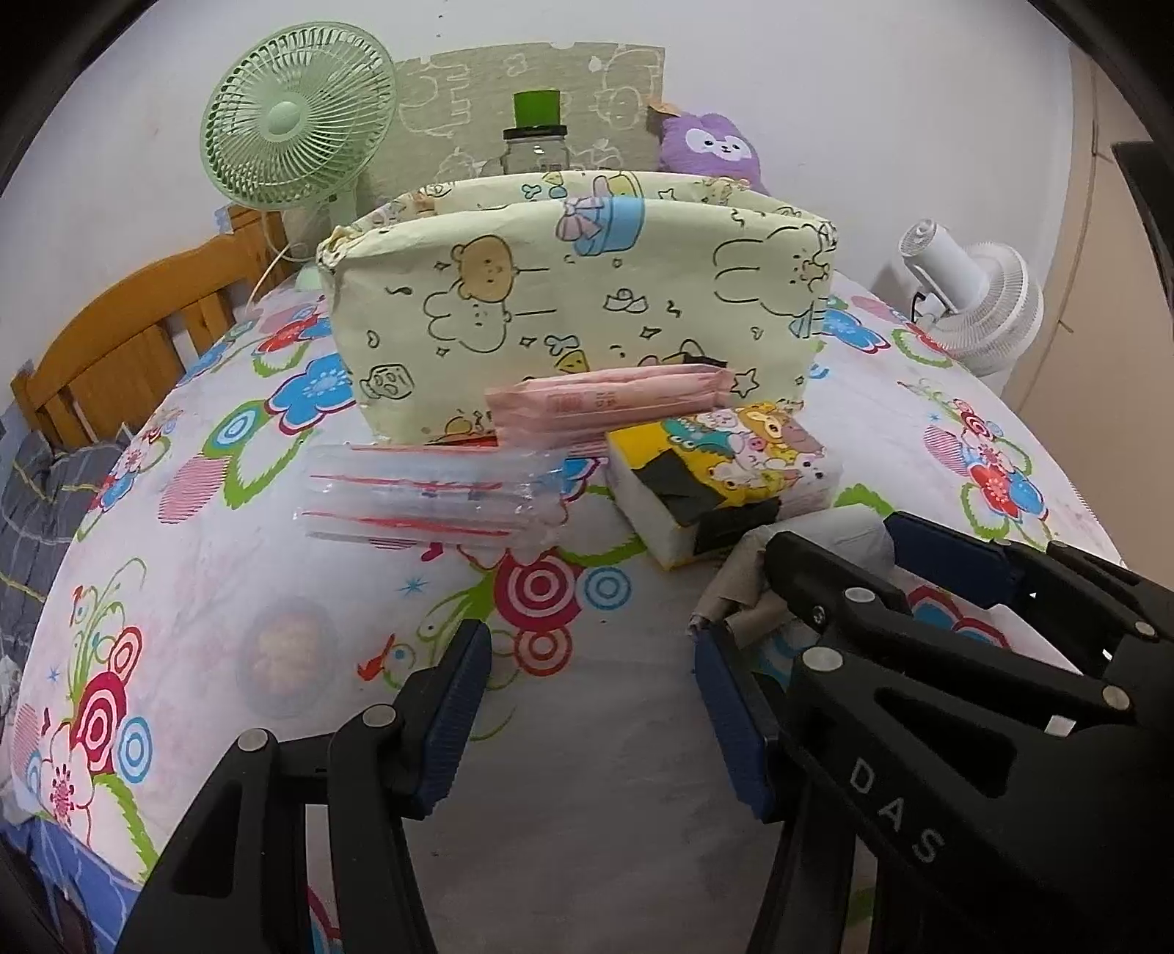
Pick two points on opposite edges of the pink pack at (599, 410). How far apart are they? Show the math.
Physical span ≈ 9.2 cm
Edge pixels: (494, 424), (725, 395)
Span in pixels = √((725 − 494)² + (424 − 395)²) = 233 px
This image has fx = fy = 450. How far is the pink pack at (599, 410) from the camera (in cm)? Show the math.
Depth = focal length × physical span / span in pixels = 450 × 9.2 / 233 = 17.8 cm
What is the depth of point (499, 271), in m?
0.13
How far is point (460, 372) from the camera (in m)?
0.16
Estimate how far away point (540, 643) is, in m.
0.13
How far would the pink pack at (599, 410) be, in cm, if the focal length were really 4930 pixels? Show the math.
Depth = focal length × physical span / span in pixels = 4930 × 9.2 / 233 = 194.7 cm
